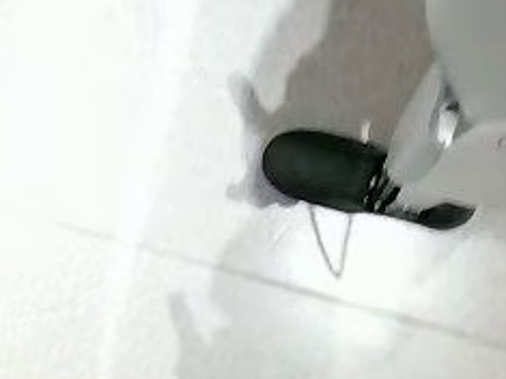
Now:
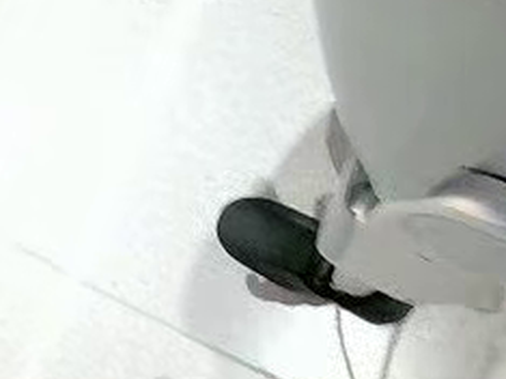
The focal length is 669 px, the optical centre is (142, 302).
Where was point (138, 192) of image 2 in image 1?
[177, 149]
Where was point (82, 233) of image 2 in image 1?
[130, 200]
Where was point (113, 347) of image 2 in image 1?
[181, 304]
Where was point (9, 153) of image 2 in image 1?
[41, 135]
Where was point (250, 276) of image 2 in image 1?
[304, 210]
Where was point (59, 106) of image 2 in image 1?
[81, 77]
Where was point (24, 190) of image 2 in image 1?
[64, 169]
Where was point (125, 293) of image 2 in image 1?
[183, 250]
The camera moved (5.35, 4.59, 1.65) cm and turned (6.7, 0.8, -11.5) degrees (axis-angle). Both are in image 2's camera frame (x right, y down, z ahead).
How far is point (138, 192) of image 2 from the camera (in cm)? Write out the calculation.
Same point in image 1: (177, 149)
Lens distortion: small
Without the rotation = (177, 149) rotated by (-6.7, -0.8, 11.5) degrees = (189, 238)
Disparity in x = 189 - 138 = 51 px
Pixels from centre = 189 - 142 = 47 px
Depth = (focal length × move right - pixels from centre × move ahead) / disparity = (669 × 5.35 - 47 × 1.65) / 51 = (3579.15 - 77.55) / 51 = 3501.6 / 51 = 68.7 cm
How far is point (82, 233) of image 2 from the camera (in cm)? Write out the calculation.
Same point in image 1: (130, 200)
Lens distortion: small
Without the rotation = (130, 200) rotated by (-6.7, -0.8, 11.5) degrees = (133, 277)
Disparity in x = 133 - 82 = 51 px
Pixels from centre = 133 - 142 = -9 px
Depth = (focal length × move right - pixels from centre × move ahead) / disparity = (669 × 5.35 - (-9) × 1.65) / 51 = (3579.15 - (-14.85)) / 51 = 3594 / 51 = 70.5 cm
